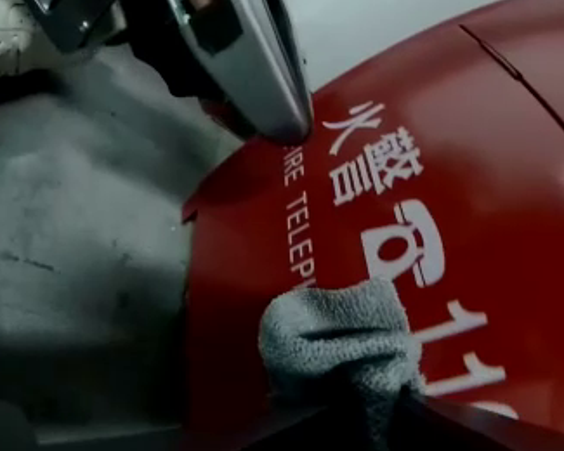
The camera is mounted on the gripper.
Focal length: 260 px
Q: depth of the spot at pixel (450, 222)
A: 101 millimetres
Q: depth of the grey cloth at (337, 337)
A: 99 millimetres
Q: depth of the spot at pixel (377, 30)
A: 356 millimetres
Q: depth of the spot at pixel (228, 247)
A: 232 millimetres
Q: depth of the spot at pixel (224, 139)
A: 478 millimetres
